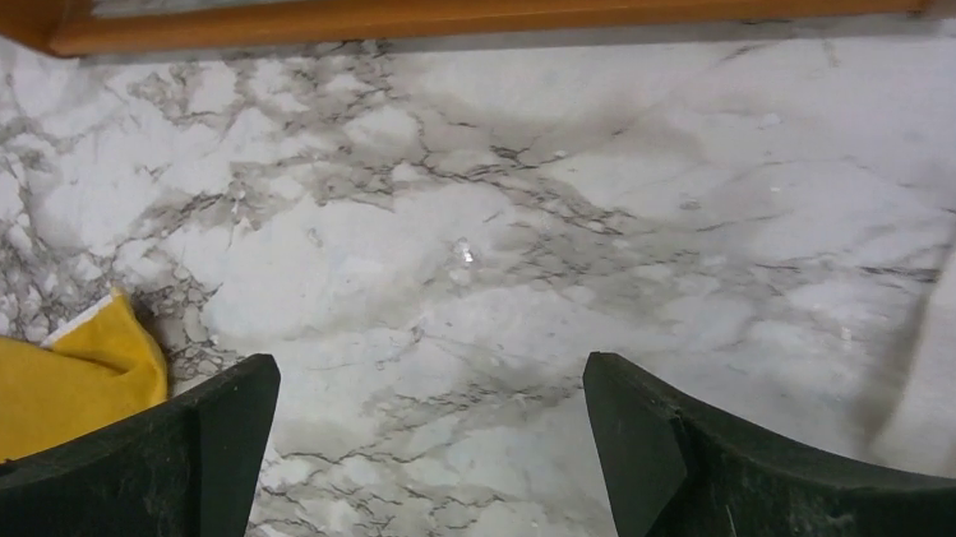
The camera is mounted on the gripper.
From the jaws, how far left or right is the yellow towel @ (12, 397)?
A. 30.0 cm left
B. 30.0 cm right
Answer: A.
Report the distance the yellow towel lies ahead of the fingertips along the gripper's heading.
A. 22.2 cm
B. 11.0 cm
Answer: B.
